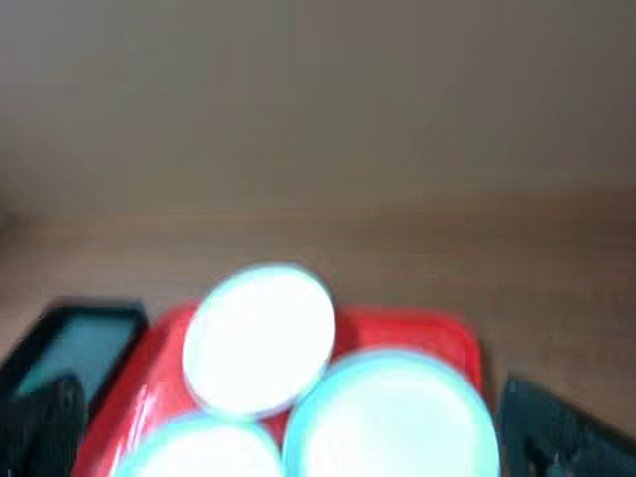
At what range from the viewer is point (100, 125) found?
733 mm

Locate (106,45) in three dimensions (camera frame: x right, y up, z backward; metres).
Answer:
(-0.318, 0.290, -0.623)

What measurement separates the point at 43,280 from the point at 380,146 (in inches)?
25.11

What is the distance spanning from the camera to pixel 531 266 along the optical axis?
52.8 cm

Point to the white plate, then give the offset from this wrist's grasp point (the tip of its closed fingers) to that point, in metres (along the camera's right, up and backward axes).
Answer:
(257, 337), offset (-0.068, -0.087, -0.430)

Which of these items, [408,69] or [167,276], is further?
[167,276]

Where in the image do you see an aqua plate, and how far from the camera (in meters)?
(387, 418), 0.417 meters

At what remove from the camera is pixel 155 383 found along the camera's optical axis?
1.689 ft

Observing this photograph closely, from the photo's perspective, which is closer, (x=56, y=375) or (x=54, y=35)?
(x=56, y=375)

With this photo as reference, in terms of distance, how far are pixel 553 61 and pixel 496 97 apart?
68 mm

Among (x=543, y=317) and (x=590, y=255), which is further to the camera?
(x=590, y=255)

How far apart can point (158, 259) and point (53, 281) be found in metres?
0.206

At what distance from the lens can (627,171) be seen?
57.0 cm

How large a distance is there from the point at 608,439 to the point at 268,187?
68.7cm

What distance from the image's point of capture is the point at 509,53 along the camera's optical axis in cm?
50.8

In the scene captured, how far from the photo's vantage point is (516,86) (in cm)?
53.1

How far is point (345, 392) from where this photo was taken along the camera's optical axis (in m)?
0.438

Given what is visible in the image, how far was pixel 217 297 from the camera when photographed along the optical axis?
0.550m

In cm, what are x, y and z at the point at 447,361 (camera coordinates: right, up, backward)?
(13.3, -12.8, -45.5)
